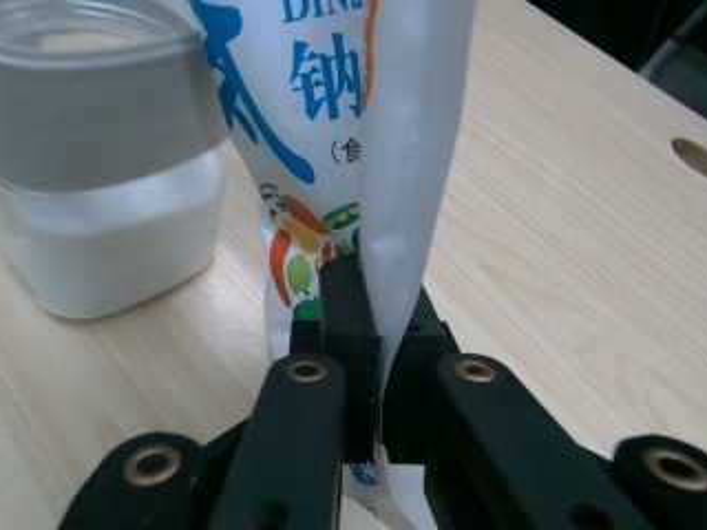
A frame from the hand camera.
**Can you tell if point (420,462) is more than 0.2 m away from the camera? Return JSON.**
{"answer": false}

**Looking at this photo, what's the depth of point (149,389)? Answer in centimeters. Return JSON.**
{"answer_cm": 15.6}

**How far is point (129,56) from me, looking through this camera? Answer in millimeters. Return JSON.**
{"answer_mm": 97}

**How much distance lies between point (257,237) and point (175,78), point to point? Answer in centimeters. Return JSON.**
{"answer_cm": 10.6}

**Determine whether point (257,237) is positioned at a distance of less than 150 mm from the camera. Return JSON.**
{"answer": false}

